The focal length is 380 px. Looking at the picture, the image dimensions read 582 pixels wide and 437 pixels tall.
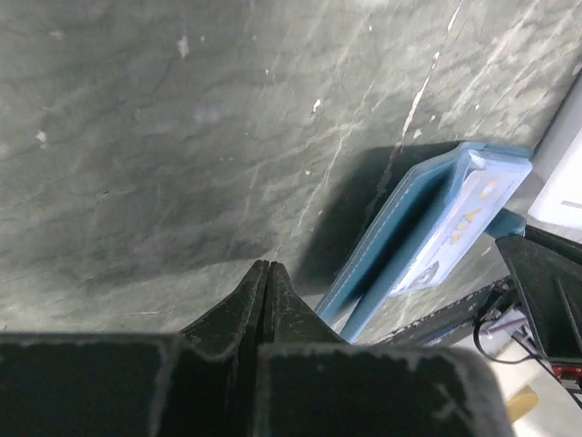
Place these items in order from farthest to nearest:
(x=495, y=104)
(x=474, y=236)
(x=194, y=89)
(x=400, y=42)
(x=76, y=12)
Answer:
(x=474, y=236), (x=495, y=104), (x=400, y=42), (x=194, y=89), (x=76, y=12)

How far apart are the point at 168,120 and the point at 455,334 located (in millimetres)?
444

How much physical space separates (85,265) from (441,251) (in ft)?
0.601

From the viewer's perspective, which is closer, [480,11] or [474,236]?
[480,11]

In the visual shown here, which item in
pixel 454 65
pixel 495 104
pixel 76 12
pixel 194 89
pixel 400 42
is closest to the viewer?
pixel 76 12

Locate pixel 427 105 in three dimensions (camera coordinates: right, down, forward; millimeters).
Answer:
(54, -45, 152)

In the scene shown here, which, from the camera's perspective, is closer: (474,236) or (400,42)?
(400,42)

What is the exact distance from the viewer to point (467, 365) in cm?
3.3

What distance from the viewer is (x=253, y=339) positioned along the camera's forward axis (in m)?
0.077

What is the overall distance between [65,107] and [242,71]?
0.043 metres

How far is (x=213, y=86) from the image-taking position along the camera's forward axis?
10.0 cm

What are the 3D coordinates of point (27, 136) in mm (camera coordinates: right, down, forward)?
(-58, -18, 84)

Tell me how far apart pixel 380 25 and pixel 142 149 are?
0.079m

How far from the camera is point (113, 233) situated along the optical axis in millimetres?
112

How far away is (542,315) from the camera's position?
0.786 feet

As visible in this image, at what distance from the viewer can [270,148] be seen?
0.124 metres

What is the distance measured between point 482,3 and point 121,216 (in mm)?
138

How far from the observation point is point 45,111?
0.082 meters

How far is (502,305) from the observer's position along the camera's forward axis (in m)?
0.452

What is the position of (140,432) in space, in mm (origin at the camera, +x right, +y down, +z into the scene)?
(-12, 17, 29)

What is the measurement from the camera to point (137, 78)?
8.8 cm

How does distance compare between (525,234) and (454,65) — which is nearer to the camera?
(454,65)

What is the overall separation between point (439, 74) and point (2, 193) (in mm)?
144
